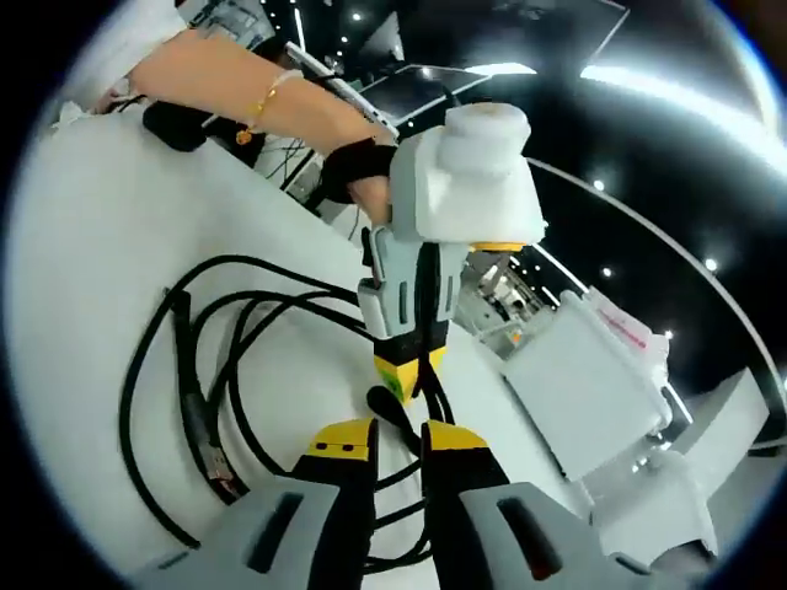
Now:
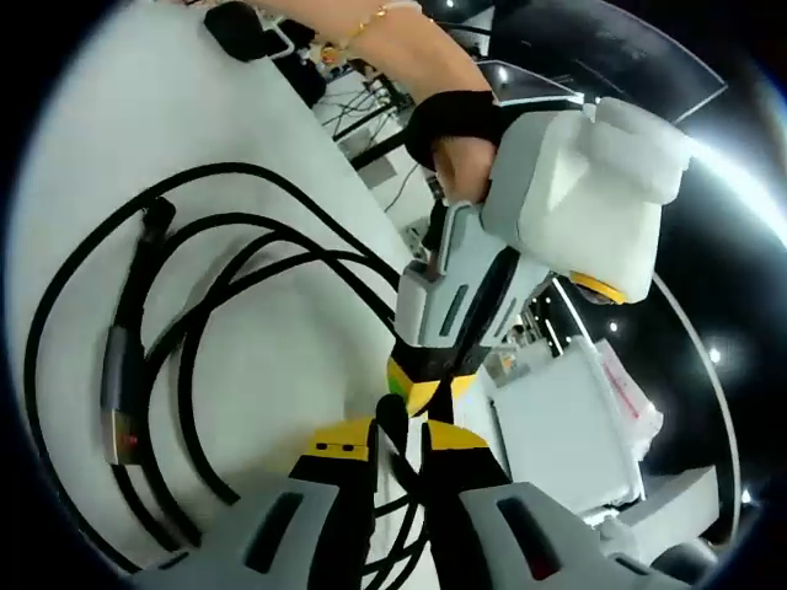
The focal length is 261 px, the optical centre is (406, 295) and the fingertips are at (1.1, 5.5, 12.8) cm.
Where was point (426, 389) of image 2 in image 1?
[409, 368]
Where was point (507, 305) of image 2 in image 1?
[446, 283]
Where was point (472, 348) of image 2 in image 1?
[432, 325]
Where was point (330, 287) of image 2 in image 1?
[313, 320]
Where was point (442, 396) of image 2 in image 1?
[426, 373]
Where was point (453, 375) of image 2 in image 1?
[427, 351]
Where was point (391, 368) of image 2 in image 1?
[377, 362]
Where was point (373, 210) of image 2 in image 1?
[335, 245]
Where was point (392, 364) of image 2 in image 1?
[377, 359]
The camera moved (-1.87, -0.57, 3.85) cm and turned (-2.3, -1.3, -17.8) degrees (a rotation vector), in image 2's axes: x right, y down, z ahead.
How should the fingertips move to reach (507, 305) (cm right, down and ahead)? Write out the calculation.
In image 1: (446, 283)
Lens distortion: too large to triangulate
Depth: about 13.7 cm
Right of the camera: about 5.6 cm
Down from the camera: about 0.5 cm
From the fingertips = (right, down, depth) - fingertips = (5.6, 0.5, 13.7) - (1.1, 5.5, 12.8) = (4.5, -5.0, 0.9) cm
Between the fingers? no
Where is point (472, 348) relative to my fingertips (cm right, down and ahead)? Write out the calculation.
In image 1: (432, 325)
Lens distortion: too large to triangulate
Depth: about 14.0 cm
Right of the camera: about 3.7 cm
Down from the camera: about 3.0 cm
From the fingertips = (right, down, depth) - fingertips = (3.7, 3.0, 14.0) - (1.1, 5.5, 12.8) = (2.6, -2.5, 1.2) cm
Between the fingers? no
